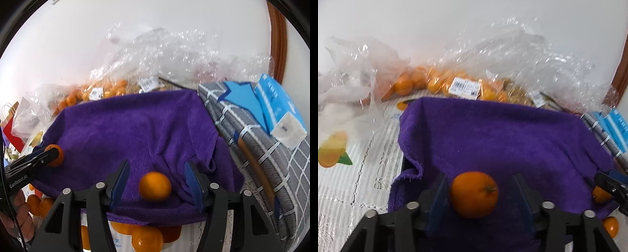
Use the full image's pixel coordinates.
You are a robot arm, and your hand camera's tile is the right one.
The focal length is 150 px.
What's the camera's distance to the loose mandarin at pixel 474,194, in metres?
Approximately 0.10 m.
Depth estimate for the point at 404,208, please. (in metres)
Somewhere near 0.07 m.
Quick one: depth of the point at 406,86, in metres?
The camera is 0.26 m from the point at 406,86.
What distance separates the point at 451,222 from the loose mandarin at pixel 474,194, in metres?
About 0.04 m apart.
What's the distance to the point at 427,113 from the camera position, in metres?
0.20 m, roughly.
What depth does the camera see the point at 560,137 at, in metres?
Around 0.25 m.
